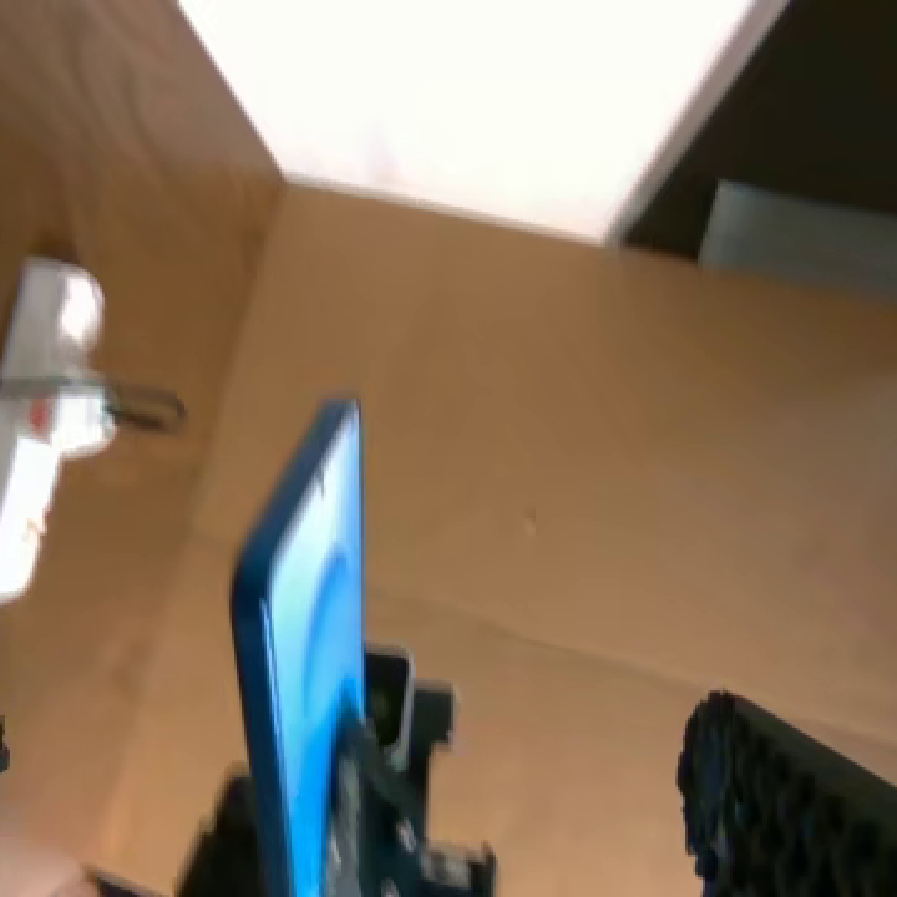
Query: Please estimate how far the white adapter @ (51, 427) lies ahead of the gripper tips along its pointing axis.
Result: about 13.7 inches
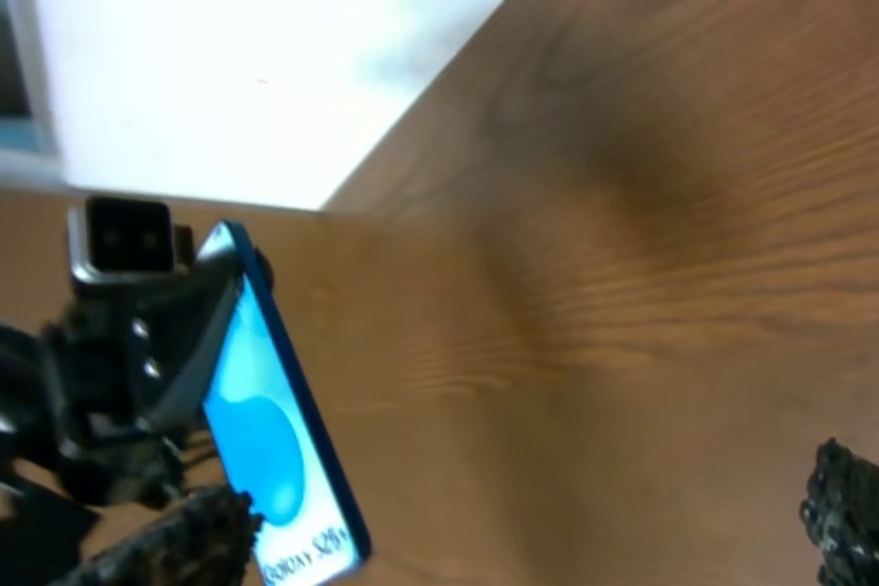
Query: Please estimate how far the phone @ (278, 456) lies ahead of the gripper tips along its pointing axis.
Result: about 4.4 inches
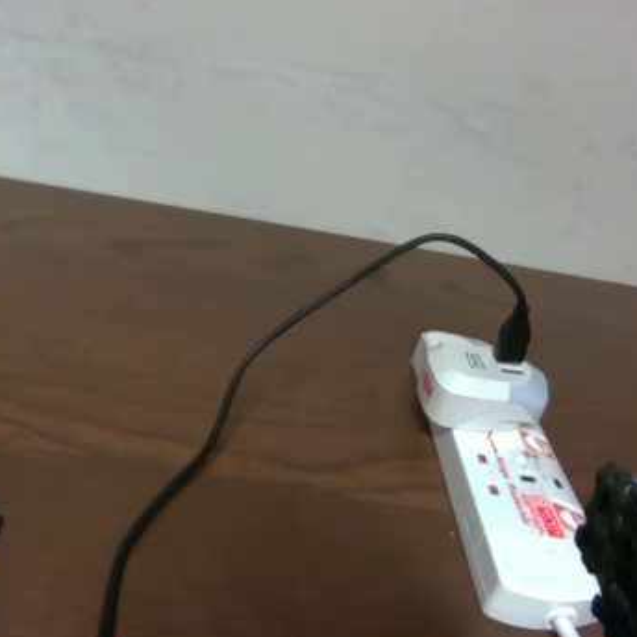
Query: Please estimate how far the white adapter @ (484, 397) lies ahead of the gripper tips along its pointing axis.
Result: about 8.5 inches
